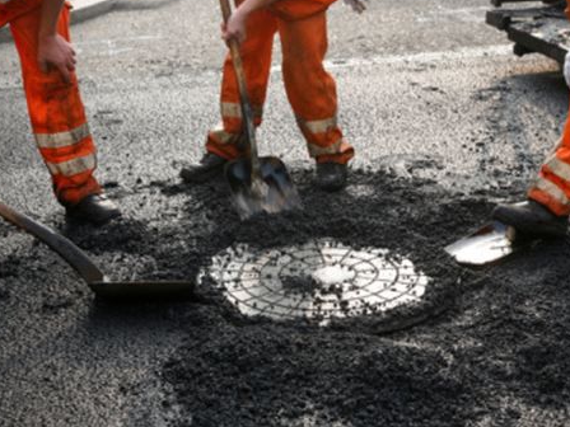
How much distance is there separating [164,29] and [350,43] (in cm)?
161

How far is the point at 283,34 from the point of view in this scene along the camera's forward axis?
4025 millimetres

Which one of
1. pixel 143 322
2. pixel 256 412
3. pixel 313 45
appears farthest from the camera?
pixel 313 45

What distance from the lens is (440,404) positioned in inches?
105

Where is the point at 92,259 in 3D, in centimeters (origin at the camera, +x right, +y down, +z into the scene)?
(-74, 18, 368)

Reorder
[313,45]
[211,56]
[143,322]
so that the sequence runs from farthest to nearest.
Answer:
[211,56] → [313,45] → [143,322]

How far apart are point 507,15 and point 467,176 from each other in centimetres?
212

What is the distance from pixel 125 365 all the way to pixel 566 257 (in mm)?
1690

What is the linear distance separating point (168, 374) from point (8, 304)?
82 cm

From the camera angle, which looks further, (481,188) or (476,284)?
(481,188)

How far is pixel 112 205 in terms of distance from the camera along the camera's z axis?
405 centimetres

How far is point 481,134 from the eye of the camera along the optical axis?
16.2ft

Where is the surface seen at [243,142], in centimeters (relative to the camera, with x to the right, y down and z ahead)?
(-19, -33, 448)

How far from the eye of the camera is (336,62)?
6360 millimetres

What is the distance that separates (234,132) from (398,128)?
3.52 ft

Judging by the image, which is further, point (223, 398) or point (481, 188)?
point (481, 188)

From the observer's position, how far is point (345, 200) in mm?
4129

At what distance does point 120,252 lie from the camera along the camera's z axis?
3.75m

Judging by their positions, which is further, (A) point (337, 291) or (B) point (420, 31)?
(B) point (420, 31)

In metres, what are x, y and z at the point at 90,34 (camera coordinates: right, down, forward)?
(-1.52, -1.40, 7.49)

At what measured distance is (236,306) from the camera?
10.7 ft

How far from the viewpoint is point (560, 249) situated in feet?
11.9

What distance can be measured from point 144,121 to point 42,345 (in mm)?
2416
